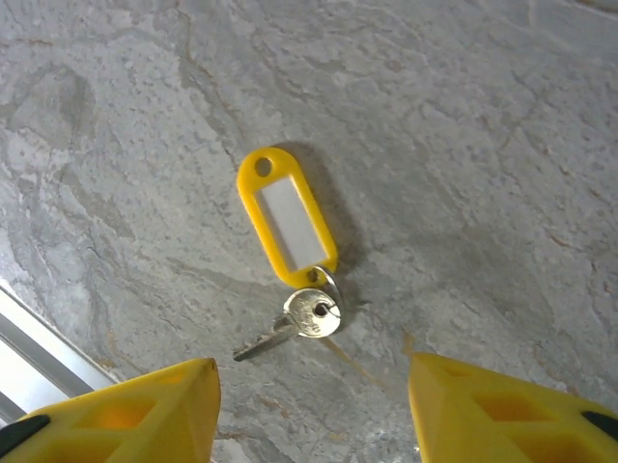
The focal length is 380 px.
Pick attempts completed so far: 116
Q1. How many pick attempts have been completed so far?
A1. 116 pick attempts

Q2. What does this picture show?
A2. A small silver key on a ring with a yellow plastic tag lies on a grey stone-look surface, with two yellow gripper fingers at the bottom edge.

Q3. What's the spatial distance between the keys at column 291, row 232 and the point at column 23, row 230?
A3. 105 mm

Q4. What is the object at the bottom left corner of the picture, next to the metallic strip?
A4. It is one of the gripper's yellow fingers.

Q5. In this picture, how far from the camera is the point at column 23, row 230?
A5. 143 mm

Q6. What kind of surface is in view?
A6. A grey, stone-patterned surface

